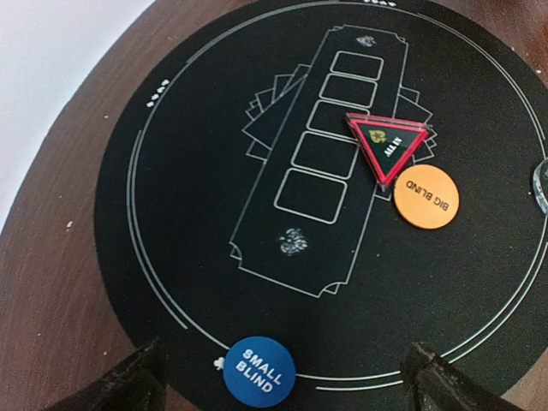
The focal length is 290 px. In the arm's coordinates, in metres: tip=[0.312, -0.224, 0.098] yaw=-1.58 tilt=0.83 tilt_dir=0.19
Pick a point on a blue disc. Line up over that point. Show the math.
Blue disc: pixel (259, 372)
Going straight down, the gripper lands at: (313, 346)
Offset right in the image ~ -0.035 m
Offset up in the image ~ -0.018 m
Image right, in the arm's axes = (cos(yaw), sin(yaw)) = (cos(-1.58), sin(-1.58)) = (-0.009, -1.000)
Image up, in the arm's axes = (-sin(yaw), cos(yaw)) = (1.000, -0.009)
Move = offset right * image right + offset up * image up = -0.035 * (-0.009, -1.000) + (-0.018) * (1.000, -0.009) = (-0.018, 0.035) m
Target = tip + move = (0.312, -0.224) + (-0.018, 0.035) = (0.294, -0.189) m
Length of the move = sqrt((-0.018)**2 + 0.035**2) = 0.039 m
Lined up already (within 0.02 m)? 0.039 >= 0.02, so no
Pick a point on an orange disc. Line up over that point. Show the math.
Orange disc: pixel (426, 200)
Going straight down, the gripper lands at: (313, 346)
Offset right in the image ~ 0.083 m
Offset up in the image ~ 0.093 m
Image right, in the arm's axes = (cos(yaw), sin(yaw)) = (cos(-1.58), sin(-1.58)) = (-0.009, -1.000)
Image up, in the arm's axes = (-sin(yaw), cos(yaw)) = (1.000, -0.009)
Move = offset right * image right + offset up * image up = 0.083 * (-0.009, -1.000) + 0.093 * (1.000, -0.009) = (0.092, -0.084) m
Target = tip + move = (0.312, -0.224) + (0.092, -0.084) = (0.404, -0.308) m
Length of the move = sqrt(0.092**2 + (-0.084)**2) = 0.125 m
Lined up already (within 0.02 m)? 0.125 >= 0.02, so no
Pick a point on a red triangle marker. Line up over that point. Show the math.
Red triangle marker: pixel (389, 140)
Going straight down, the gripper lands at: (313, 346)
Offset right in the image ~ 0.063 m
Offset up in the image ~ 0.143 m
Image right, in the arm's axes = (cos(yaw), sin(yaw)) = (cos(-1.58), sin(-1.58)) = (-0.009, -1.000)
Image up, in the arm's axes = (-sin(yaw), cos(yaw)) = (1.000, -0.009)
Move = offset right * image right + offset up * image up = 0.063 * (-0.009, -1.000) + 0.143 * (1.000, -0.009) = (0.142, -0.064) m
Target = tip + move = (0.312, -0.224) + (0.142, -0.064) = (0.454, -0.288) m
Length of the move = sqrt(0.142**2 + (-0.064)**2) = 0.156 m
Lined up already (within 0.02 m)? 0.156 >= 0.02, so no
